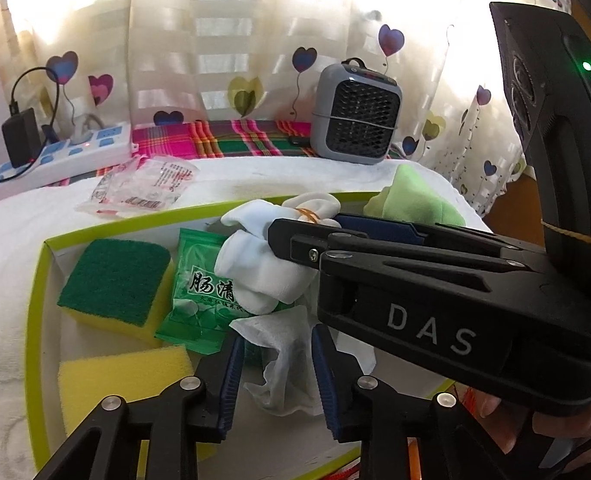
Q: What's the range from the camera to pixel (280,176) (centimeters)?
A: around 27.5 centimeters
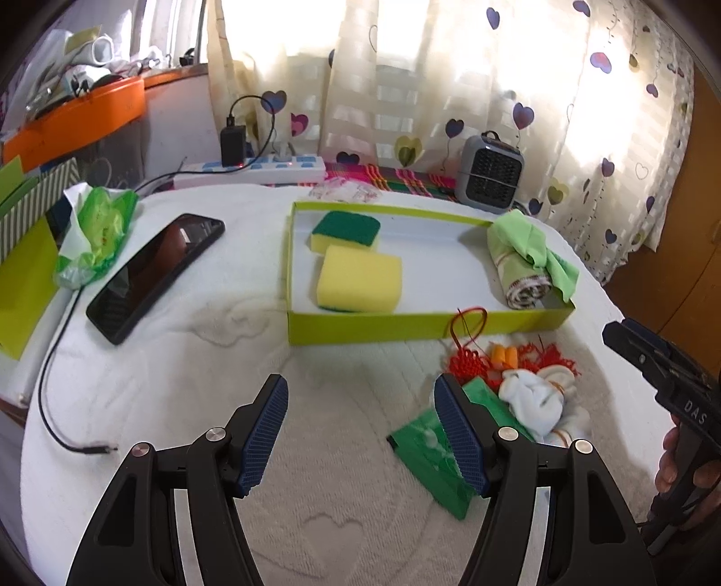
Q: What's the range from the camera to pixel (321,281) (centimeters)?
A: around 19.1 centimeters
